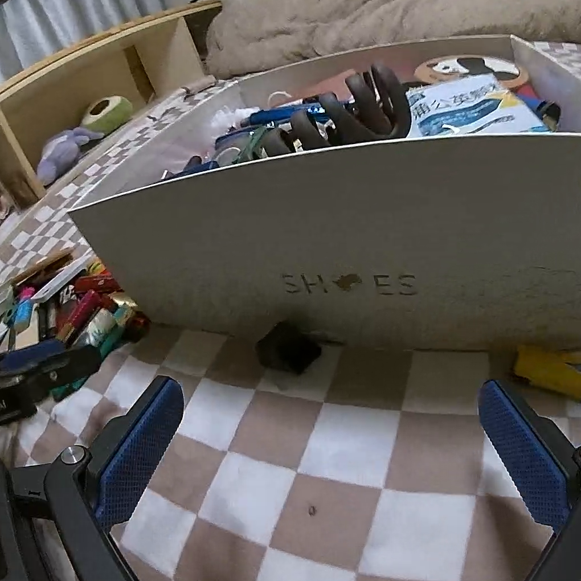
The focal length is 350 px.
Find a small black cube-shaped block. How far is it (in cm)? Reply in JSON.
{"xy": [286, 348], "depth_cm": 17.9}
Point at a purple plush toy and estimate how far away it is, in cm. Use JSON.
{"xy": [61, 150], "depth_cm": 60.4}
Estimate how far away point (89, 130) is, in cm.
69.9
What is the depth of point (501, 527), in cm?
9.8
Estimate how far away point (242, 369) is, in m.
0.19
